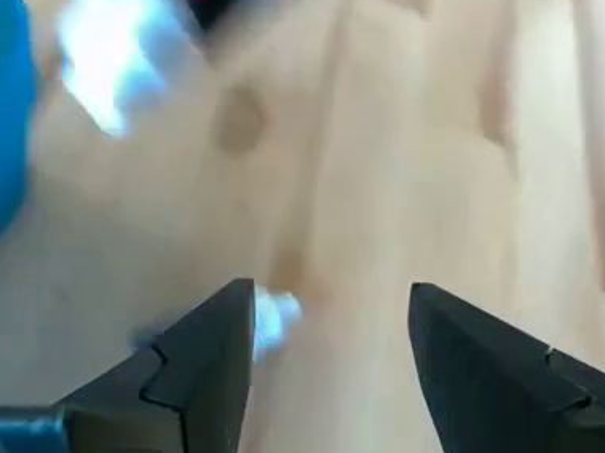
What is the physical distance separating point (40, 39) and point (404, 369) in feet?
0.571

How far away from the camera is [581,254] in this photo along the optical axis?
216mm

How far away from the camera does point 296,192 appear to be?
0.619ft

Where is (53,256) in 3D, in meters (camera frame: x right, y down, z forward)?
(-0.075, 0.009, 0.153)

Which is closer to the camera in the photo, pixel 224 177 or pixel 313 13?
pixel 224 177

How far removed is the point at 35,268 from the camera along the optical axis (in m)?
0.150

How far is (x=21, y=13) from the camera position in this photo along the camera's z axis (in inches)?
4.23

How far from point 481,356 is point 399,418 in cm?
9.5

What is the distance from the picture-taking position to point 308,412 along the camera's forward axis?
0.509 feet

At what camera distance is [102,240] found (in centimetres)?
16.0

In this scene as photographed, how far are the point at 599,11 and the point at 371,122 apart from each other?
197 mm

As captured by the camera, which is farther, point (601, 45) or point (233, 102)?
point (601, 45)

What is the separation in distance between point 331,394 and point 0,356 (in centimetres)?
9.4

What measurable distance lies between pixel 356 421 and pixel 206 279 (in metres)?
0.064

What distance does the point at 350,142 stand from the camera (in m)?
0.206

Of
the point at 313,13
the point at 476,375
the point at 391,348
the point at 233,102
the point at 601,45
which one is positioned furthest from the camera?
the point at 601,45

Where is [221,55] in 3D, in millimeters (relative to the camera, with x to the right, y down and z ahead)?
(-33, -69, 207)

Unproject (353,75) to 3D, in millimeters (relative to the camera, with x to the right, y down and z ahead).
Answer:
(22, -66, 224)

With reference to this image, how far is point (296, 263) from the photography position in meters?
0.176

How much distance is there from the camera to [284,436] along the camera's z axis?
0.150 m

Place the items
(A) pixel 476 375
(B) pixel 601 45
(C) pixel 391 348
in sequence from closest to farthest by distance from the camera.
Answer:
(A) pixel 476 375 → (C) pixel 391 348 → (B) pixel 601 45

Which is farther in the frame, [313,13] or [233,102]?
[313,13]

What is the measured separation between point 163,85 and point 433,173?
112mm
